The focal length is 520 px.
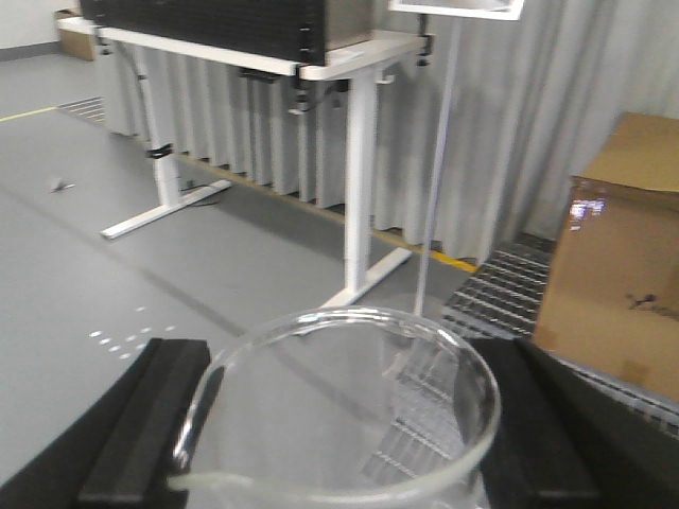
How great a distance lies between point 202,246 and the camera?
85.73 inches

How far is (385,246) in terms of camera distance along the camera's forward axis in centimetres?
217.1

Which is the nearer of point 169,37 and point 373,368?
point 373,368

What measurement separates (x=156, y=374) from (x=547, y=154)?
1.884 meters

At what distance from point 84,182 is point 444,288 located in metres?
1.910

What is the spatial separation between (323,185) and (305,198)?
0.158m

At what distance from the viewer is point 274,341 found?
0.126m

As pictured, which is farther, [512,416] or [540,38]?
[540,38]

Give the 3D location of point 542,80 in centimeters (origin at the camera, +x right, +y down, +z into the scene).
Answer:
(64.5, -50.5, 168.0)

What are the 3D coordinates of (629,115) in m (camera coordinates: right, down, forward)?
(0.876, -0.373, 1.597)

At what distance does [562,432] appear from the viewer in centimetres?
9.2

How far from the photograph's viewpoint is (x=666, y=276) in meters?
1.114

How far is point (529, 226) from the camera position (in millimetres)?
1983

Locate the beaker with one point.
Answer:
(342, 419)

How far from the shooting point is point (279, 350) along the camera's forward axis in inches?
4.99

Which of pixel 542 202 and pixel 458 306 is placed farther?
pixel 542 202

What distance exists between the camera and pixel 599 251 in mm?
1169

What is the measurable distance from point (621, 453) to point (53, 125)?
12.921 feet
